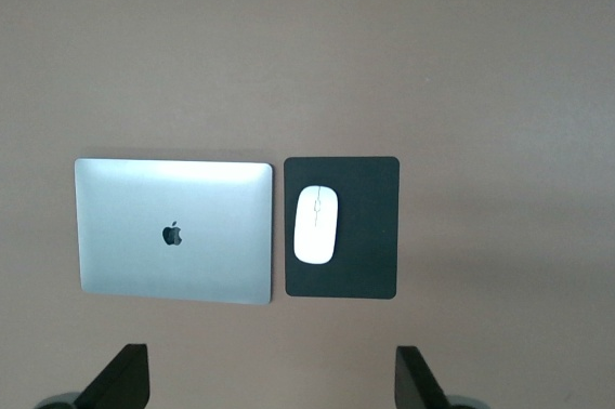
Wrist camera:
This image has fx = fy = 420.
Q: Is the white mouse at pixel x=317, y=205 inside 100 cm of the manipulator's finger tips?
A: Yes.
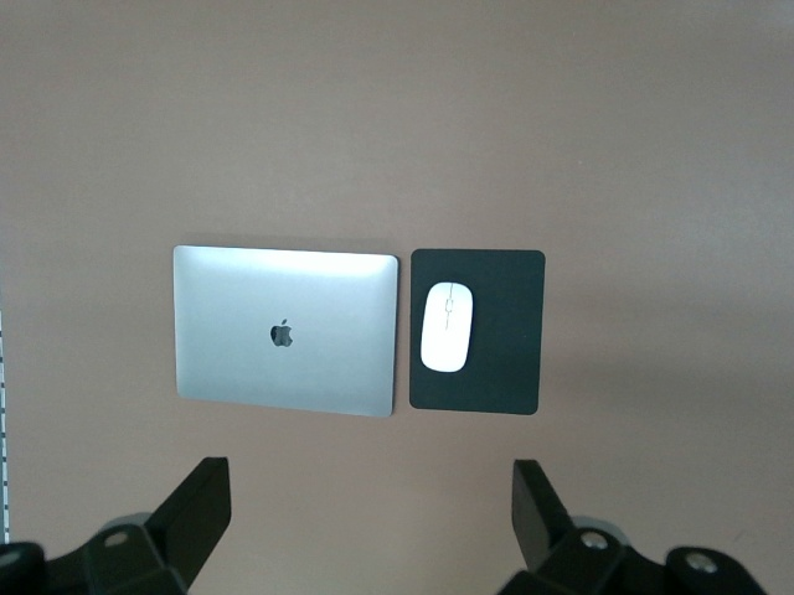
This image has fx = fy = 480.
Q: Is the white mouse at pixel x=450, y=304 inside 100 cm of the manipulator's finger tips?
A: Yes.
